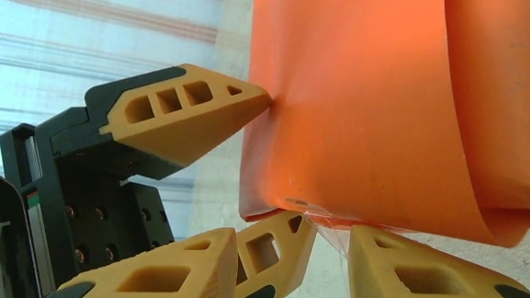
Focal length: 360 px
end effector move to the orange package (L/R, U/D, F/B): Right by 2.5 centimeters; up by 5.2 centimeters; forward by 0.2 centimeters
